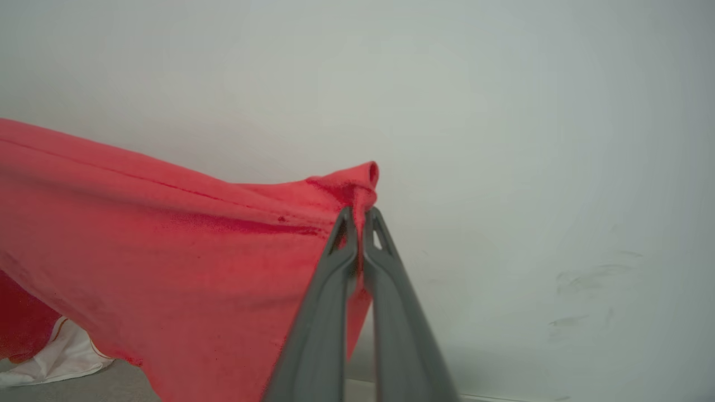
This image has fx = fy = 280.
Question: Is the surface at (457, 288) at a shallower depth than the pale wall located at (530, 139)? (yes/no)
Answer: No.

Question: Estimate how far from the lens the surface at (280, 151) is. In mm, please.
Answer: The surface at (280, 151) sits about 287 mm away.

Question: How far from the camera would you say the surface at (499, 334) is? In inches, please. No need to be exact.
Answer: 17 in, roughly.

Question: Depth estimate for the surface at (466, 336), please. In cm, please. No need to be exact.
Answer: Maybe 45 cm.

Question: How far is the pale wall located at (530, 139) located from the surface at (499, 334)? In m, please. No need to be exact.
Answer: The distance is about 0.34 m.

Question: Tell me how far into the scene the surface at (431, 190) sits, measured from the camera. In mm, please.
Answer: Close to 302 mm.

